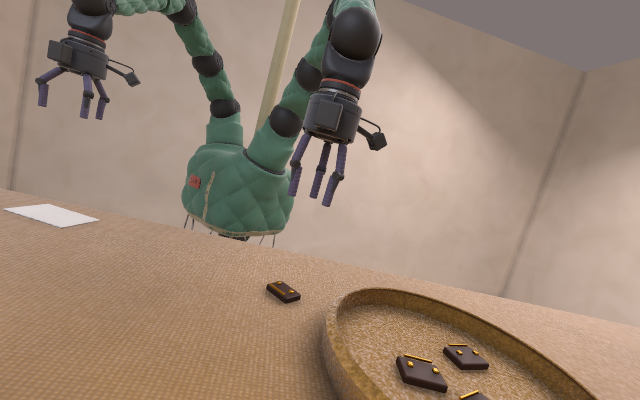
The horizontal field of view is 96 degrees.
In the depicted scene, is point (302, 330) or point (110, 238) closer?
point (302, 330)

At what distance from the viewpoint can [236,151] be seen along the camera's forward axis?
1111 millimetres

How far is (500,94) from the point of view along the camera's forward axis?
3062 millimetres

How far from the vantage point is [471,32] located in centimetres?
291.6

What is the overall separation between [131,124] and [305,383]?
9.957 feet

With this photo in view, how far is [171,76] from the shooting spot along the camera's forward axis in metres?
2.633

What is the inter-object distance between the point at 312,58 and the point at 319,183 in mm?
467

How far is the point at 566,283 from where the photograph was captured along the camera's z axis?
110.07 inches

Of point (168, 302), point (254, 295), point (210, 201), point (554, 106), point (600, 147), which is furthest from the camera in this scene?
point (554, 106)

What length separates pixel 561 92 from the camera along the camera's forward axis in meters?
3.148

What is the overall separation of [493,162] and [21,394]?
12.104 ft

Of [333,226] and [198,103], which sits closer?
[198,103]

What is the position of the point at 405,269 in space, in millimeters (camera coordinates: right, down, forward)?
(961, 781, 3256)

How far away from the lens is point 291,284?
541 millimetres

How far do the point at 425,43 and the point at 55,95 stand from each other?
3442 mm

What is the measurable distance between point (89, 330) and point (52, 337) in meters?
0.029

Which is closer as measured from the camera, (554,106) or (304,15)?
(304,15)

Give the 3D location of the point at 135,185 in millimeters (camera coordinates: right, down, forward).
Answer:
(-1748, -137, 2746)

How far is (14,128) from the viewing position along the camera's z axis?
8.251ft

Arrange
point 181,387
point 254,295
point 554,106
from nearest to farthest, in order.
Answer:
1. point 181,387
2. point 254,295
3. point 554,106

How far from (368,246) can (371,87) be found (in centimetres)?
164.7

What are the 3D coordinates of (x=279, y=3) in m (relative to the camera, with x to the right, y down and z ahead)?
(-0.370, -1.796, 2.649)

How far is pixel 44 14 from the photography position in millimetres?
2433
